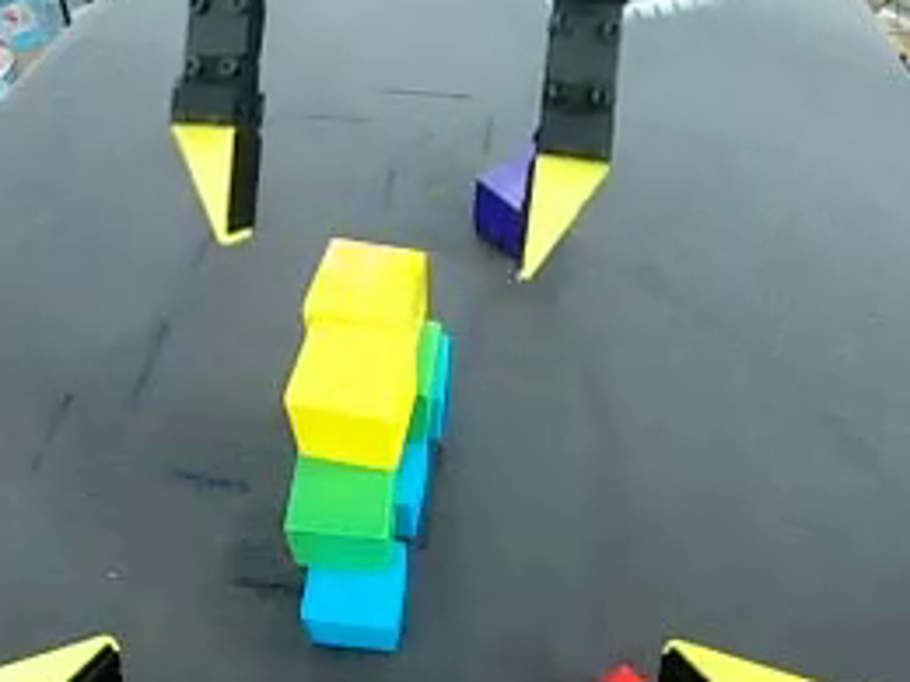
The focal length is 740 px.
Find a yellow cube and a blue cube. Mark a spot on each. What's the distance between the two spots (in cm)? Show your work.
Yellow cube: at (348, 400), depth: about 19.5 cm
Blue cube: at (348, 610), depth: about 22.1 cm
Gap across the image: about 6.6 cm
Depth gap = 22.1 - 19.5 = 2.6 cm
Distance = sqrt(gap across the image^2 + depth gap^2) = sqrt(6.6^2 + 2.6^2) = 7.1 cm
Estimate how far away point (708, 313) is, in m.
0.322
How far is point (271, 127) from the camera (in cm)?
40.7
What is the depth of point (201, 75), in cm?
20.5
